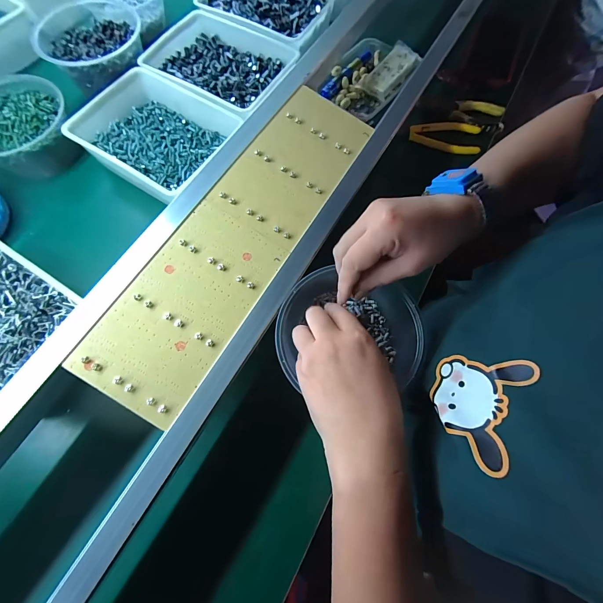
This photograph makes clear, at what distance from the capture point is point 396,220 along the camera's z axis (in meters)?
0.223

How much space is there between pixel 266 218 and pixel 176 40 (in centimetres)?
39.7

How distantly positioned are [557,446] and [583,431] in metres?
0.015

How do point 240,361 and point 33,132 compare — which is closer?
point 240,361

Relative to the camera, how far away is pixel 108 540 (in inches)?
8.97

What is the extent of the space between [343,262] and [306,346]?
8.0cm

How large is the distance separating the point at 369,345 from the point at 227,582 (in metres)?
0.283

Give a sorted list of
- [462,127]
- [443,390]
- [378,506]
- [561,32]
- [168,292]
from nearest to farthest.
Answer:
[378,506], [443,390], [168,292], [462,127], [561,32]

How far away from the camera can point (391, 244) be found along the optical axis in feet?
0.757

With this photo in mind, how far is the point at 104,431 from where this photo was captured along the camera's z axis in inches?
12.91

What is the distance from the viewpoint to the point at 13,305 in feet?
1.008

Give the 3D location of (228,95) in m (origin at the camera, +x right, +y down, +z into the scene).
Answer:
(-0.108, -0.305, 0.431)

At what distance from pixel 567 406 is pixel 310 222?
256mm

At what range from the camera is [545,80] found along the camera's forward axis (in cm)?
76.0

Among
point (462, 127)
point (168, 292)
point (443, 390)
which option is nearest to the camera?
point (443, 390)

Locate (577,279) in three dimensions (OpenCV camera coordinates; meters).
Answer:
(0.183, -0.014, 0.194)

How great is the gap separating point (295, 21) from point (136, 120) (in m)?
0.310

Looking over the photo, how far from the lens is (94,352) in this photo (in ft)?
0.851

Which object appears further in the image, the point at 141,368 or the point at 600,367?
the point at 141,368

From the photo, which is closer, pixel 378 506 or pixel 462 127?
pixel 378 506

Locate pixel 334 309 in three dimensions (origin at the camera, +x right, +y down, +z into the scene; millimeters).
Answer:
(32, 8, 280)

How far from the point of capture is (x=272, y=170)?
0.332 meters

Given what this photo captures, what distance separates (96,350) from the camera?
260 millimetres
